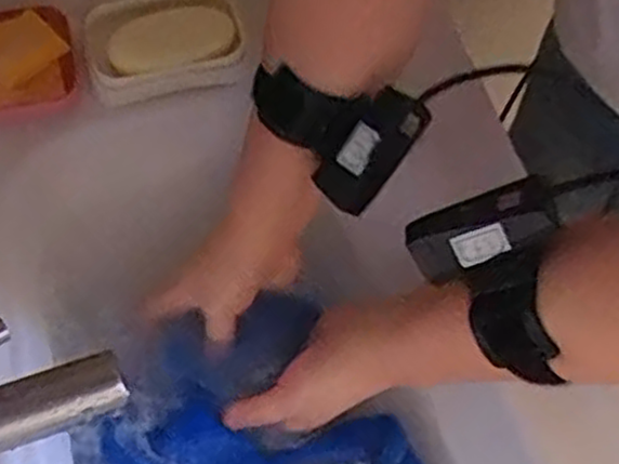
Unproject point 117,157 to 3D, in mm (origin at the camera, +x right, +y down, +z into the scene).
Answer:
(-142, -55, 564)

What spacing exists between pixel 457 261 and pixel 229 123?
241 millimetres

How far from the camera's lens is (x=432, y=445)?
516mm

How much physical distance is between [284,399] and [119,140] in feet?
0.750

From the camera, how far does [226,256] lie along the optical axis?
50.3cm

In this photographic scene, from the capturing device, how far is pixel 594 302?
0.373 m

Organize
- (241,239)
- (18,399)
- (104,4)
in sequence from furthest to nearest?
(104,4) > (241,239) > (18,399)

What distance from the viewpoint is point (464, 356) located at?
0.439 metres

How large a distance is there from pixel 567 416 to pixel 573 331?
0.133 m

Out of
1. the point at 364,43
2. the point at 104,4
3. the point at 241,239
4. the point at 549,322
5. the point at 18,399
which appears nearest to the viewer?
the point at 18,399

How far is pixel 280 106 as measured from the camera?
0.450m

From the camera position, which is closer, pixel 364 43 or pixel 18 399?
pixel 18 399

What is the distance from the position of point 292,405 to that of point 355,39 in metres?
0.219

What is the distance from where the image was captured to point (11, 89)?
1.716 feet

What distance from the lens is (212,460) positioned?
497 mm

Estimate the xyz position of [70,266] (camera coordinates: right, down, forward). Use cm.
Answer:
(-16.9, 2.4, 53.4)

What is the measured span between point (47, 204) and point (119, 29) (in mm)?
140

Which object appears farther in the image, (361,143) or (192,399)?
(192,399)

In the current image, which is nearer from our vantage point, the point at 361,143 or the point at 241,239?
the point at 361,143

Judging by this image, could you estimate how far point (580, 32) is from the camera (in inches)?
22.24

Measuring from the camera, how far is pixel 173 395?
20.06 inches

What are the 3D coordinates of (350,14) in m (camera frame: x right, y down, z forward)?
(0.020, -0.115, 0.427)

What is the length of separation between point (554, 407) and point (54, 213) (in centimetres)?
35.5
